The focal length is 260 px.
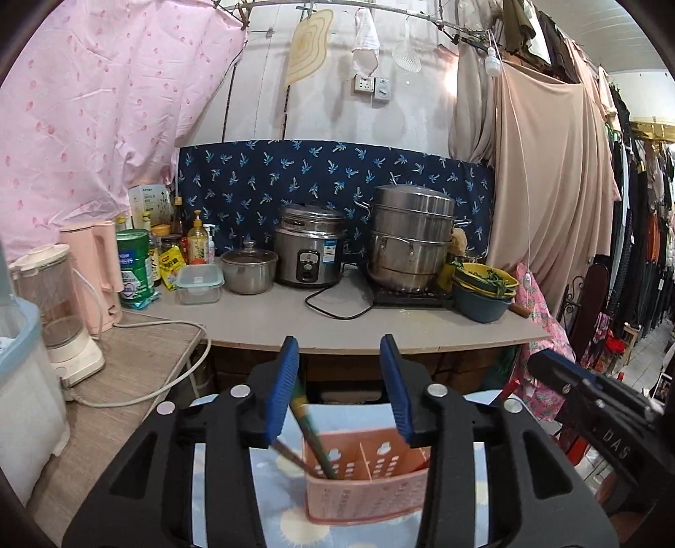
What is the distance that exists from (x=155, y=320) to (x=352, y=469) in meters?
0.54

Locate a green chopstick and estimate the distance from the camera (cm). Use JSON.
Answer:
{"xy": [312, 430], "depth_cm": 21.3}

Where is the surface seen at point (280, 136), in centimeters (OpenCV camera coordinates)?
(-25.9, -61.5, 103.3)

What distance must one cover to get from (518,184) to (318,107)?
984 millimetres

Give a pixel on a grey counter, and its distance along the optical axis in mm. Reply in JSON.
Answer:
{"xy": [295, 321], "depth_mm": 662}

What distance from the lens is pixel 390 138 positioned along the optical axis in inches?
42.81

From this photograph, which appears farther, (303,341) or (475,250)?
(475,250)

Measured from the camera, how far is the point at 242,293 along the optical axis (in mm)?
773

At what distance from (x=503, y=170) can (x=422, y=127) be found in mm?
447

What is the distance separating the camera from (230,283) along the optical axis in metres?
0.77

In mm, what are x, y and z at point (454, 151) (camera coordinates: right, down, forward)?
(583, -608, 1108)

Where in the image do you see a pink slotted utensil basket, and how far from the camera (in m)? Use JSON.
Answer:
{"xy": [367, 485], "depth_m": 0.171}

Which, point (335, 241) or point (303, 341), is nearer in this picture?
point (303, 341)

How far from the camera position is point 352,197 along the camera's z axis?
3.417 ft

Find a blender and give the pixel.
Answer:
[59, 312]

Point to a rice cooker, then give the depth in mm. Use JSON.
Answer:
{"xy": [308, 257], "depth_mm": 811}

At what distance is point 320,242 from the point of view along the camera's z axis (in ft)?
2.67

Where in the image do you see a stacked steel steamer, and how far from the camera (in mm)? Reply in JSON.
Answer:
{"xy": [409, 236], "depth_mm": 739}

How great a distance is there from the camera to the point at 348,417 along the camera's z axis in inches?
16.32

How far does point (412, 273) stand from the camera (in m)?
0.78

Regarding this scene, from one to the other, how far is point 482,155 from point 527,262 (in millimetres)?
561

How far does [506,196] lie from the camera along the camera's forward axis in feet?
3.13
